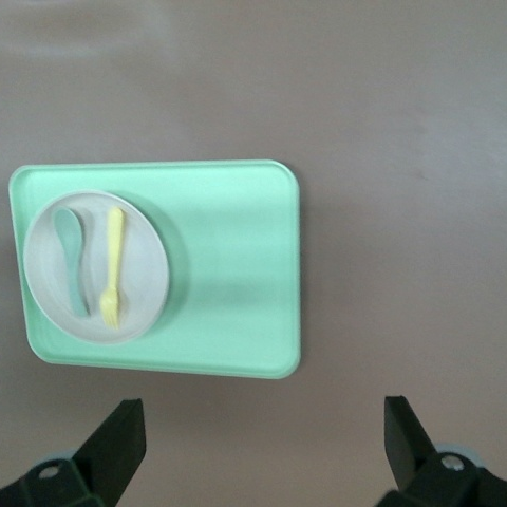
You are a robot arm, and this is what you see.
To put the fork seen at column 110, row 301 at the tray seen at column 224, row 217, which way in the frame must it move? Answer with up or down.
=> Up.
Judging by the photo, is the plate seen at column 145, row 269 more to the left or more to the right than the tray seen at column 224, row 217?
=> Left.
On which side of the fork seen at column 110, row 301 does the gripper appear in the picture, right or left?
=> Right.
